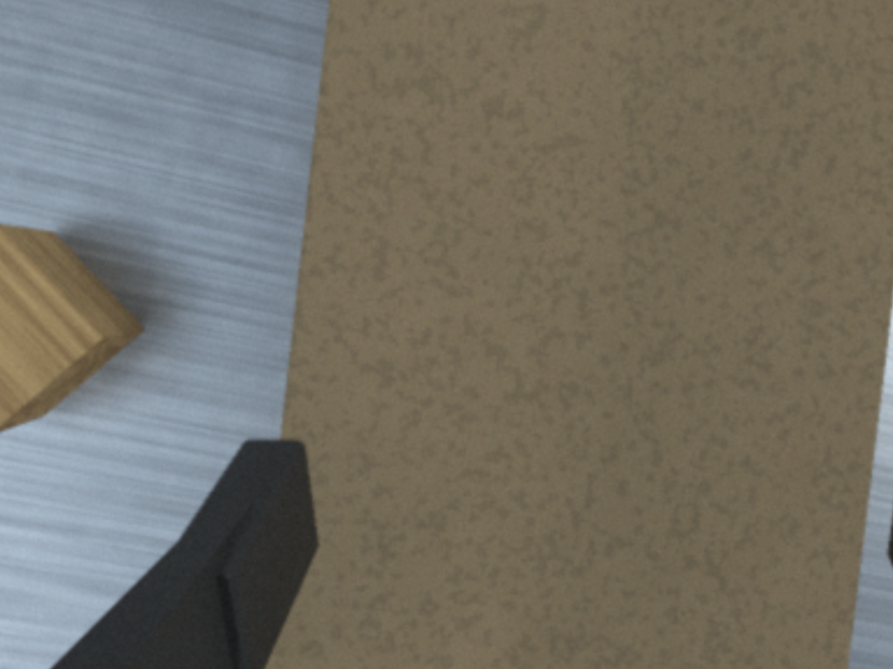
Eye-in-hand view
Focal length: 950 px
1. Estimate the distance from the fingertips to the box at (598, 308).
about 2.6 inches
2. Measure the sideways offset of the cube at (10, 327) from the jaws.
4.3 inches left
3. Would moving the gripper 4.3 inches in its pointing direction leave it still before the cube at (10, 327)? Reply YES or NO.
NO
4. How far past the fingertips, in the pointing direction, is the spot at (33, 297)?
about 2.5 inches
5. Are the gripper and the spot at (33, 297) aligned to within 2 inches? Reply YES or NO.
NO
